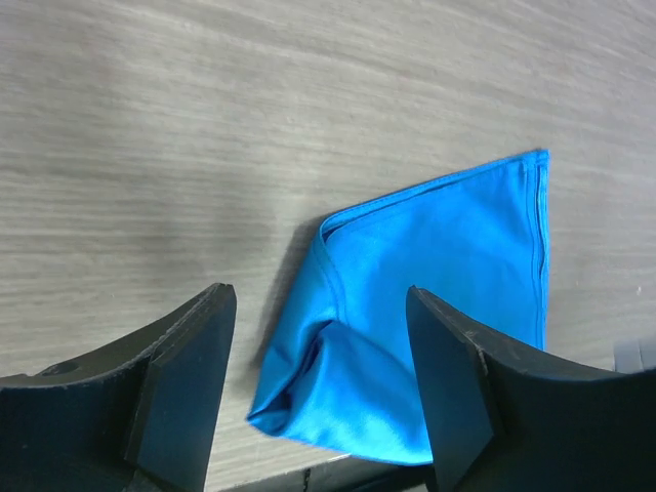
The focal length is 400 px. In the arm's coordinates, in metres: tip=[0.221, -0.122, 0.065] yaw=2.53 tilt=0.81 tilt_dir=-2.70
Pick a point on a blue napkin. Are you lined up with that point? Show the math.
Blue napkin: at (463, 236)
Spot straight below the gripper: (268, 266)
Offset right in the picture ≈ 0.129 m
Offset up in the picture ≈ 0.005 m
Picture right, in the arm's axes = (cos(yaw), sin(yaw)) = (cos(2.53), sin(2.53)) = (-0.819, 0.574)
Picture up, in the arm's axes = (-sin(yaw), cos(yaw)) = (-0.574, -0.819)
Move = offset right × picture right + offset up × picture up = 0.129 × (-0.819, 0.574) + 0.005 × (-0.574, -0.819) = (-0.109, 0.070) m
Target = tip + move = (0.221, -0.122) + (-0.109, 0.070) = (0.112, -0.052) m
Length of the move = √((-0.109)² + 0.070²) = 0.130 m
Lined up (within 0.02 m)? 0.130 ≥ 0.02, so no
